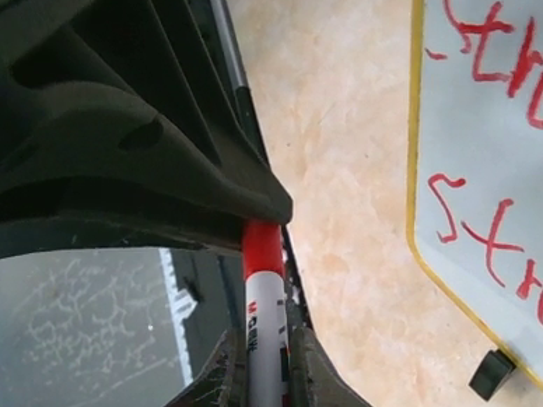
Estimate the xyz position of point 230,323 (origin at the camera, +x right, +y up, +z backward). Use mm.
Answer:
(-31, -92, -454)

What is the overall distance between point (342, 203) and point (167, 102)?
277 millimetres

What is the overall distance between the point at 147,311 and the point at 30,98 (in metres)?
0.463

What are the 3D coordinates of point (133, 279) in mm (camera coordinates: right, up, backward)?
(-122, -68, -540)

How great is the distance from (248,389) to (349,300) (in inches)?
11.78

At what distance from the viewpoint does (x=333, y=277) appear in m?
0.405

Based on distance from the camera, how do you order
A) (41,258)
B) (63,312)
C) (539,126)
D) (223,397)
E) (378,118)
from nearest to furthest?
(223,397) < (539,126) < (378,118) < (63,312) < (41,258)

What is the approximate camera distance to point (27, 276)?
66.9cm

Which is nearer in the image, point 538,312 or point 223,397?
point 223,397

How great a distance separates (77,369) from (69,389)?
23 millimetres

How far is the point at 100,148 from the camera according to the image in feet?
0.334

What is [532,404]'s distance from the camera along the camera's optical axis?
304mm

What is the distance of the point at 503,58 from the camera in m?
0.203

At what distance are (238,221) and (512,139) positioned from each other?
108 mm

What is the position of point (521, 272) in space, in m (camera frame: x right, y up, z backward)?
(0.106, -0.029, -0.251)

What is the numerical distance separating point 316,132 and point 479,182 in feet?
0.650

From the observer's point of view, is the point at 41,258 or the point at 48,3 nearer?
the point at 48,3

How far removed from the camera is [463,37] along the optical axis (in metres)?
0.216

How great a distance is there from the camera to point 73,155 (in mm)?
98

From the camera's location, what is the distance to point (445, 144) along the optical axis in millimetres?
257

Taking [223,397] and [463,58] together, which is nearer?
[223,397]

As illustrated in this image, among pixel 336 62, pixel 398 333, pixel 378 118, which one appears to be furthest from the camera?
pixel 336 62

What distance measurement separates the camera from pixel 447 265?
0.308 m
